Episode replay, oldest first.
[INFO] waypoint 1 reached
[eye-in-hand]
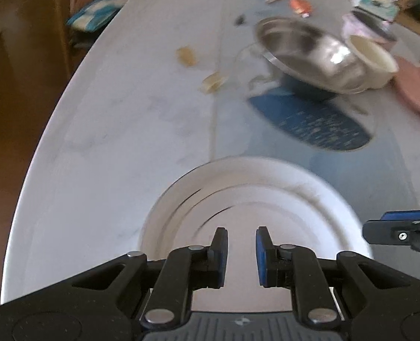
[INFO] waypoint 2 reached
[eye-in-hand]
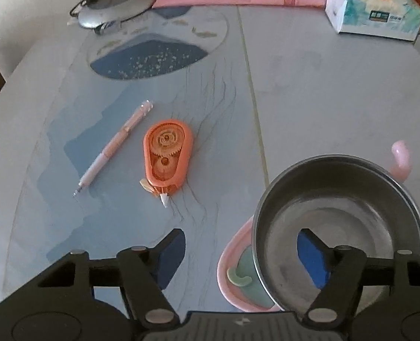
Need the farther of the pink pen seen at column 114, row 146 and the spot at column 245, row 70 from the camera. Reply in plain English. Given the pink pen seen at column 114, row 146 and the spot at column 245, row 70, the farther one from the lens is the spot at column 245, row 70.
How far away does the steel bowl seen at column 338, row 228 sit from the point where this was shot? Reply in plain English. The steel bowl seen at column 338, row 228 lies at roughly 187 mm from the camera.
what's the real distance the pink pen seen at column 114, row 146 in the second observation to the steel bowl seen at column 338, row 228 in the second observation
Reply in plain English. The actual distance between the pink pen seen at column 114, row 146 in the second observation and the steel bowl seen at column 338, row 228 in the second observation is close to 244 mm.
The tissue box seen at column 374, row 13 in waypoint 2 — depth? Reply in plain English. In camera coordinates, the tissue box seen at column 374, row 13 in waypoint 2 has a depth of 342 mm.
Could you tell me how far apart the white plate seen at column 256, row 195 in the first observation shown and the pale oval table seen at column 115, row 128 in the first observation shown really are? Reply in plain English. Taking depth into account, the white plate seen at column 256, row 195 in the first observation shown and the pale oval table seen at column 115, row 128 in the first observation shown are 171 mm apart.
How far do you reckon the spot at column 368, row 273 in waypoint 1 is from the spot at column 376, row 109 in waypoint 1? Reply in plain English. The spot at column 376, row 109 in waypoint 1 lies at a distance from the spot at column 368, row 273 in waypoint 1 of about 444 mm.
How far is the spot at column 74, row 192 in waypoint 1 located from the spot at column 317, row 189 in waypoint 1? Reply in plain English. The estimated distance from the spot at column 317, row 189 in waypoint 1 to the spot at column 74, row 192 in waypoint 1 is 243 mm.
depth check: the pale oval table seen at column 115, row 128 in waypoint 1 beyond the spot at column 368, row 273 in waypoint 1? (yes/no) yes
